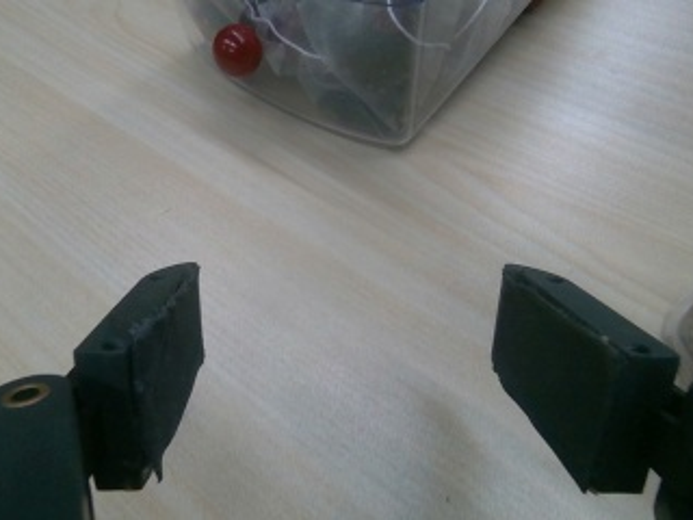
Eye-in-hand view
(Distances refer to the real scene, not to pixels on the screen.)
Pixel (618, 477) lies at a distance from pixel (159, 248) of about 13.3 cm.
Taking depth into account, pixel (548, 235) and pixel (364, 118) are 7.4 cm apart.
The photo places pixel (364, 118) at a depth of 16.8 cm.
Between pixel (618, 477) and pixel (330, 252), the one more in the foreground is pixel (618, 477).
Of pixel (48, 362) and pixel (159, 248), the one with the larger depth is pixel (159, 248).
Measured from the camera, pixel (321, 235) is 15.7 cm away.
